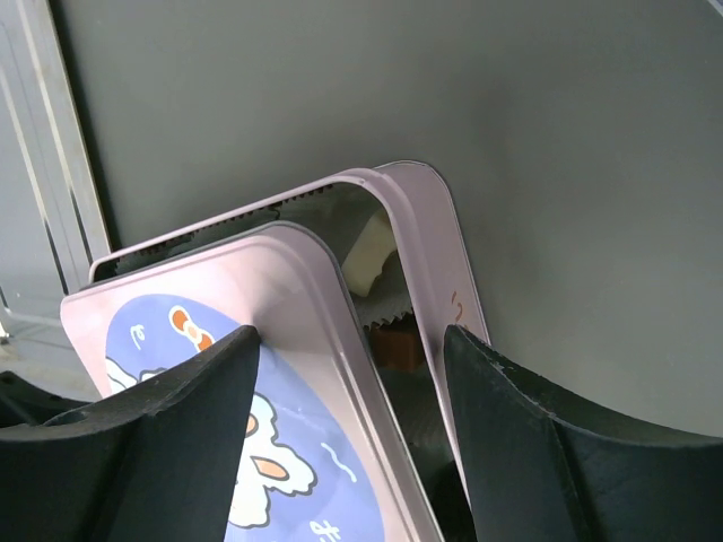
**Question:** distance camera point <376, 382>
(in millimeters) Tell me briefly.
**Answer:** The z-distance from the camera to point <376, 382> is 142 millimeters.

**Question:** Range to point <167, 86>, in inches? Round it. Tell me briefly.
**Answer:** The distance from the camera to point <167, 86> is 9 inches.

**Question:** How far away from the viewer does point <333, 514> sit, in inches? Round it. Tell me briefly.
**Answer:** The estimated depth of point <333, 514> from the camera is 6 inches.

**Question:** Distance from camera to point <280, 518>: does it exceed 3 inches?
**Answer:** Yes

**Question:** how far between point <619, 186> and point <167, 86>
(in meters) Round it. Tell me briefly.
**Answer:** The 3D distance between point <619, 186> and point <167, 86> comes to 0.23 meters.

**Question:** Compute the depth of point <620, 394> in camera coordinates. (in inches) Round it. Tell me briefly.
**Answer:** The range from the camera to point <620, 394> is 7 inches.

